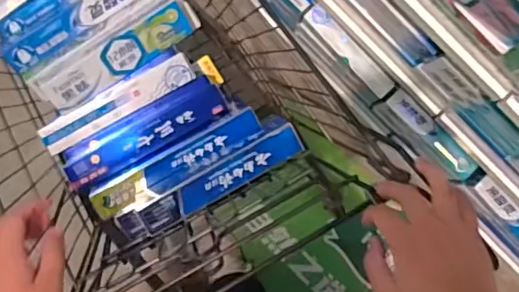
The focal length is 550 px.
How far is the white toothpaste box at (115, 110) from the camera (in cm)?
75.7
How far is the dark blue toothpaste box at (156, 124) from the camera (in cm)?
76.1
